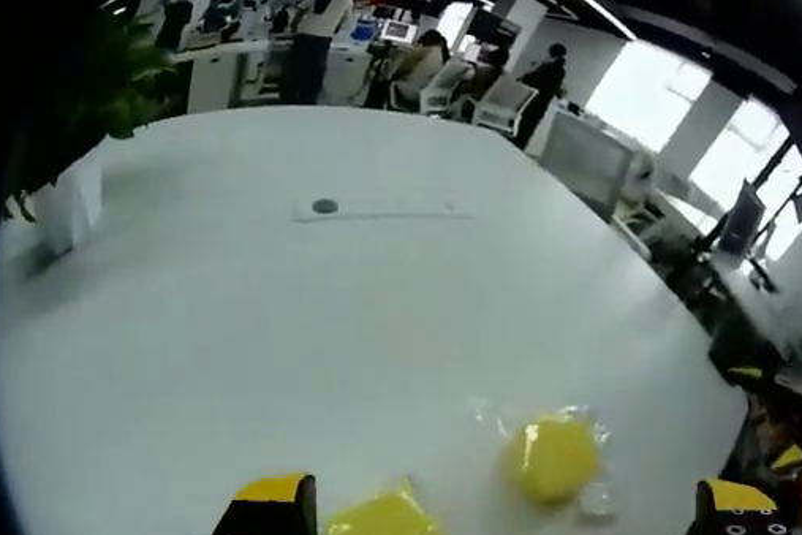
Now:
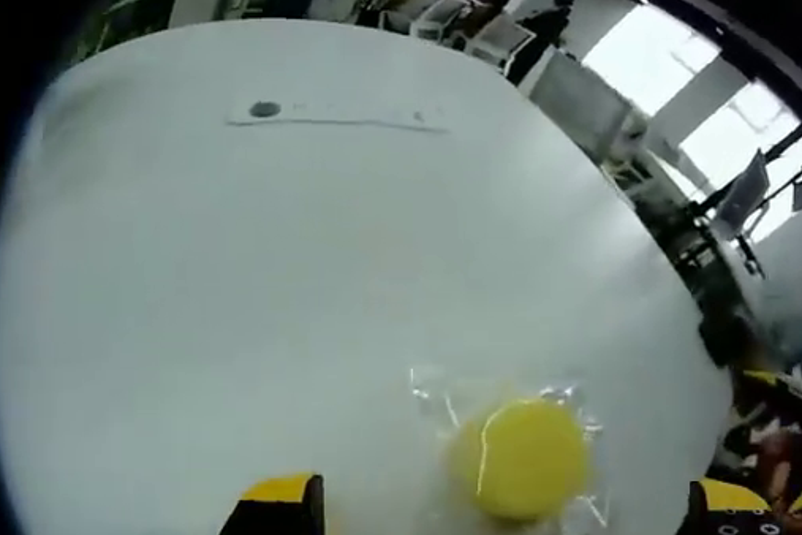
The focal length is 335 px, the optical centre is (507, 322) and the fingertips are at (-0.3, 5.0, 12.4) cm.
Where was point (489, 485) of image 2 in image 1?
[531, 468]
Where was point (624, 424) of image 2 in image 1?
[637, 442]
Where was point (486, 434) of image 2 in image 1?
[526, 434]
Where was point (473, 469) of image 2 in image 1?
[519, 457]
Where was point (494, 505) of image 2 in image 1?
[534, 483]
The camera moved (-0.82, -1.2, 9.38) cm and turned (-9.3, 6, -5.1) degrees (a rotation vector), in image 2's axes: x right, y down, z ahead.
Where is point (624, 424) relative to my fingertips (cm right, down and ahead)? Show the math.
Match in image 1: (637, 442)
Lens distortion: too large to triangulate
Depth ~ 30.4 cm
Right of the camera ~ 11.5 cm
Down from the camera ~ 10.0 cm
Offset = (right, down, depth) - fingertips = (11.5, 10.0, 30.4) - (-0.3, 5.0, 12.4) = (11.8, 5.0, 18.0) cm
Would closing now pinch that exact spot? no
